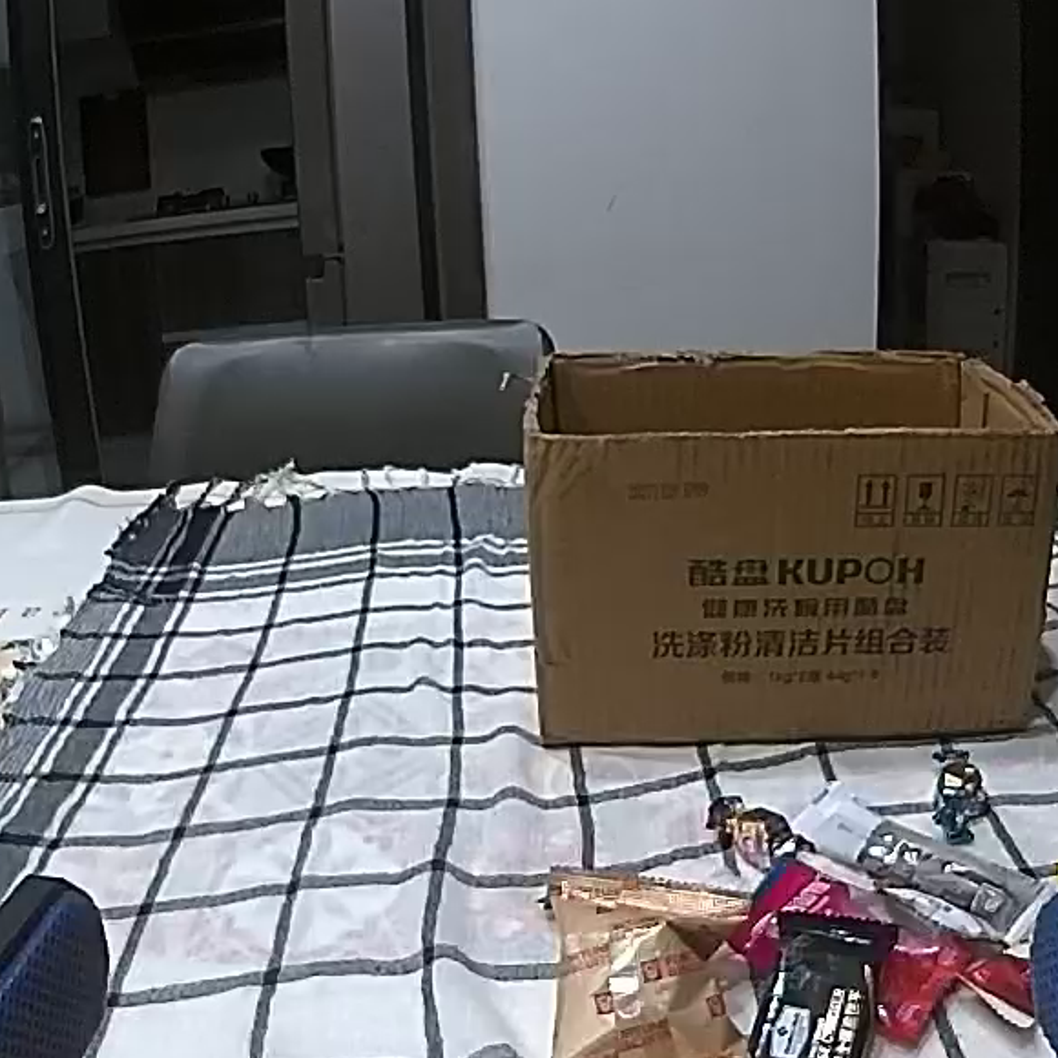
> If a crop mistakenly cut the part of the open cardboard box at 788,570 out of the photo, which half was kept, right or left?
left
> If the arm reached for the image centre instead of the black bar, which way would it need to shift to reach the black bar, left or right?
right
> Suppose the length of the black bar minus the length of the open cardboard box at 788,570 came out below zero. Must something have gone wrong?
no
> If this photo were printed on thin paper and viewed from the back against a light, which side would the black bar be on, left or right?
left
